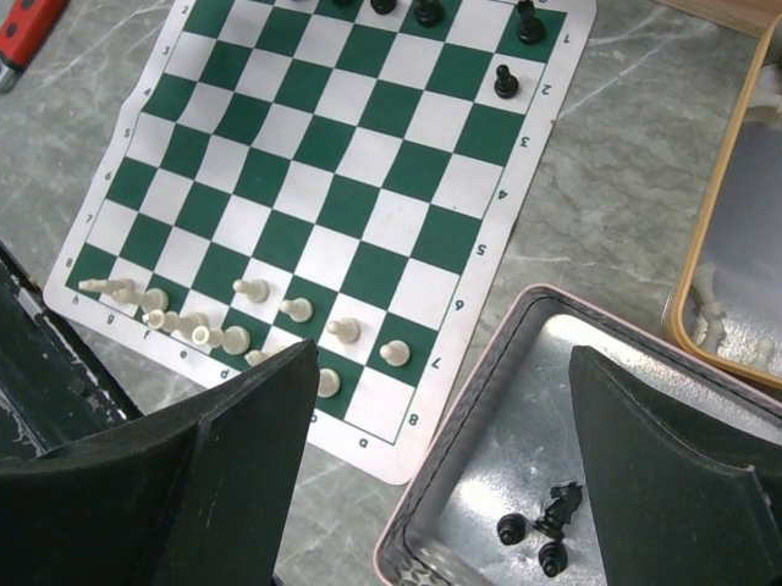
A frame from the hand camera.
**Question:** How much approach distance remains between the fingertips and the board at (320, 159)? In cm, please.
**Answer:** Approx. 22.6 cm.

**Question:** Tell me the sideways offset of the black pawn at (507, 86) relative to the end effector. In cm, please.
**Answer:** 3.4 cm right.

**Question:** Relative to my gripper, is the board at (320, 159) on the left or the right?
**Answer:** Left.

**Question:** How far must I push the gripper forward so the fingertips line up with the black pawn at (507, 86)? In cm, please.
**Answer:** Approx. 23.4 cm.

